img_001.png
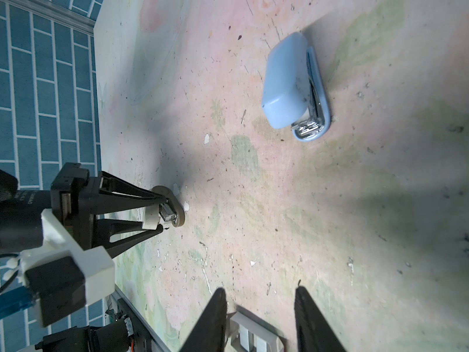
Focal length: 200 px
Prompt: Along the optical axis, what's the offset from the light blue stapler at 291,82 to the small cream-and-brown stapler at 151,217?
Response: Seen from the camera, the small cream-and-brown stapler at 151,217 lies further off than the light blue stapler at 291,82 by about 147mm.

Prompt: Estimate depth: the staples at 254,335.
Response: The staples at 254,335 have a depth from the camera of 175mm.

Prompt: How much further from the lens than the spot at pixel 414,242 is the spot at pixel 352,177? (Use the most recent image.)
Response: The offset in depth of the spot at pixel 352,177 relative to the spot at pixel 414,242 is 24mm.

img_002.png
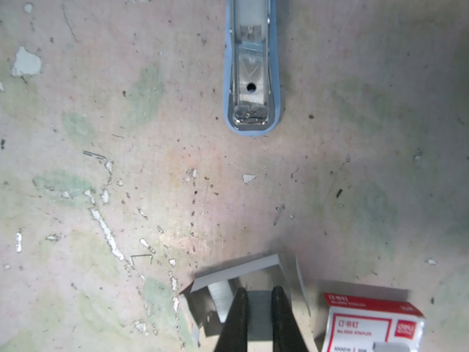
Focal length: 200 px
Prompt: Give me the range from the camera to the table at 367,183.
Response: From the viewpoint of this photo, the table at 367,183 is 100mm away.

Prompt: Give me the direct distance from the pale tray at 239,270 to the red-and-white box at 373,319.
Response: Taking depth into account, the pale tray at 239,270 and the red-and-white box at 373,319 are 75mm apart.

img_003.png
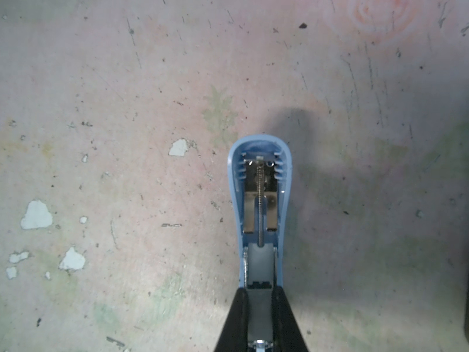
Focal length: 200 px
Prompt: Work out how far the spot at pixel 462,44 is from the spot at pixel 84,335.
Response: The distance separating the spot at pixel 462,44 and the spot at pixel 84,335 is roughly 279mm.

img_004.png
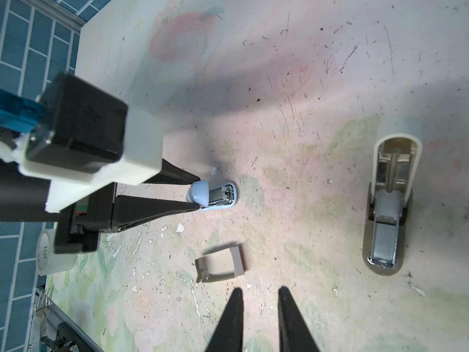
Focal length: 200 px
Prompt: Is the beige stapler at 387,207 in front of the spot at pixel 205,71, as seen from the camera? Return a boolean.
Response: true

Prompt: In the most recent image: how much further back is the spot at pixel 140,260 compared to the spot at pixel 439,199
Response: From the camera, the spot at pixel 140,260 is more distant than the spot at pixel 439,199 by 211mm.

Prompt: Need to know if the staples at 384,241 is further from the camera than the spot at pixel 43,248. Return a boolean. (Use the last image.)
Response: false

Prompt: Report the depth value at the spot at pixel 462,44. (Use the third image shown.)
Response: The distance between the camera and the spot at pixel 462,44 comes out to 102mm.

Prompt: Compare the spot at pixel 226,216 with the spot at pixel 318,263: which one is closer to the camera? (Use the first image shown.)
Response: The spot at pixel 226,216 and the spot at pixel 318,263 differ in depth, and the closer of them is the spot at pixel 318,263.

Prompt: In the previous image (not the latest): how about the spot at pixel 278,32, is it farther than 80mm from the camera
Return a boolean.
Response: true

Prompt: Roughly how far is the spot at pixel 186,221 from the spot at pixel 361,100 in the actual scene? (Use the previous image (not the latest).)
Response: A string stretched from the spot at pixel 186,221 to the spot at pixel 361,100 would measure 124mm.

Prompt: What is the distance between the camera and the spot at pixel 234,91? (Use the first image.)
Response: The spot at pixel 234,91 is at a depth of 201mm.

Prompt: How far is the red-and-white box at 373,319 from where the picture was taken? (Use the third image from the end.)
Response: By my estimate, the red-and-white box at 373,319 is 94mm from the camera.

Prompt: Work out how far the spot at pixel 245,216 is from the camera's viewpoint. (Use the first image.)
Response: The range from the camera to the spot at pixel 245,216 is 191mm.

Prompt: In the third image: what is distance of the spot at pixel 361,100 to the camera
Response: Seen from the camera, the spot at pixel 361,100 lies at a depth of 110mm.

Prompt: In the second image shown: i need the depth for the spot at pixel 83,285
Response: Along the camera's viewing axis, the spot at pixel 83,285 is 129mm out.

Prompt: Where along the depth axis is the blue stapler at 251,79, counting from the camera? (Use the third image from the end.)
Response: The depth of the blue stapler at 251,79 is 98mm.

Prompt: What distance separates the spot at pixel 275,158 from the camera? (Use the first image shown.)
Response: The distance between the camera and the spot at pixel 275,158 comes out to 164mm.

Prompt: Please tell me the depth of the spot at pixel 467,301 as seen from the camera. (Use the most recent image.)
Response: The distance between the camera and the spot at pixel 467,301 comes out to 113mm.

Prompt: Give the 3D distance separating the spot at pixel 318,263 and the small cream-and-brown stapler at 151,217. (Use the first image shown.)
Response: Straight-line distance, the spot at pixel 318,263 to the small cream-and-brown stapler at 151,217: 198mm.

